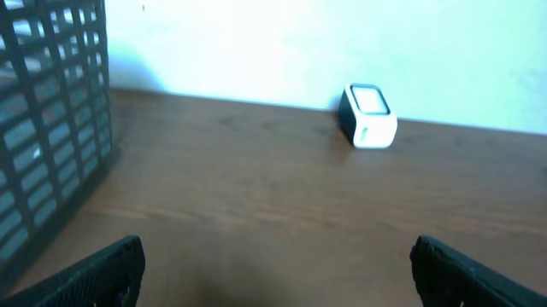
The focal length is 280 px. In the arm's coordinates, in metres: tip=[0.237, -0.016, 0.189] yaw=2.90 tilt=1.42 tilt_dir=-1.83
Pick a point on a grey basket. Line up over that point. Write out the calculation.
Grey basket: at (55, 127)
Spot straight below the gripper: below the image
Offset right in the image ≈ -0.192 m
Offset up in the image ≈ 0.161 m
Image right, in the arm's axes = (cos(yaw), sin(yaw)) = (cos(2.90), sin(2.90)) = (-0.971, 0.239)
Image up, in the arm's axes = (-sin(yaw), cos(yaw)) = (-0.239, -0.971)
Move = offset right × image right + offset up × image up = -0.192 × (-0.971, 0.239) + 0.161 × (-0.239, -0.971) = (0.148, -0.202) m
New position = tip + move = (0.237, -0.016) + (0.148, -0.202) = (0.385, -0.218) m
Distance to move = √(0.148² + (-0.202)²) = 0.250 m
Lined up to begin with (within 0.02 m)? 0.250 ≥ 0.02, so no
